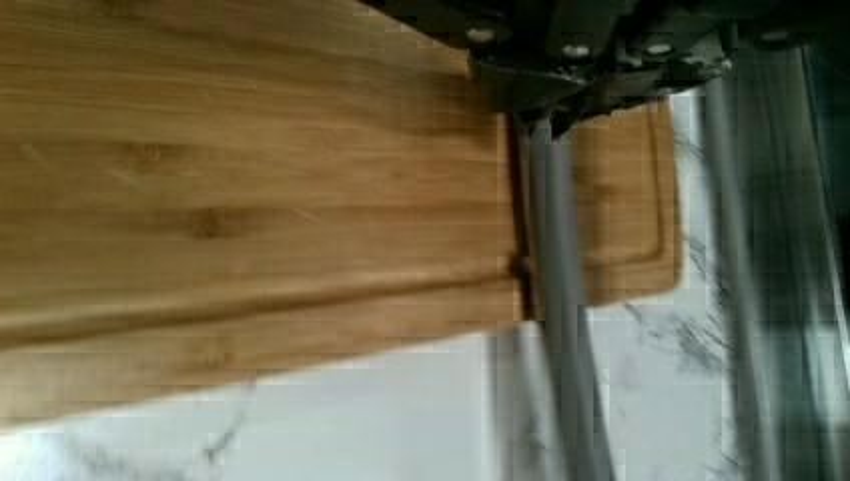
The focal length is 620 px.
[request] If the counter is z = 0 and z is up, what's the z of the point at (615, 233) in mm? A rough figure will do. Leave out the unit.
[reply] 18
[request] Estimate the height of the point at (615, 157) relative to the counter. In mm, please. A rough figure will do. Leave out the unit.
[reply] 18
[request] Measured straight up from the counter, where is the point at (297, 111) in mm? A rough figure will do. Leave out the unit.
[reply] 18
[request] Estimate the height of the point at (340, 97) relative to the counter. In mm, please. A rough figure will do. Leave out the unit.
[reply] 18
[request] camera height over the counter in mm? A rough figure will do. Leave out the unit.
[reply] 161
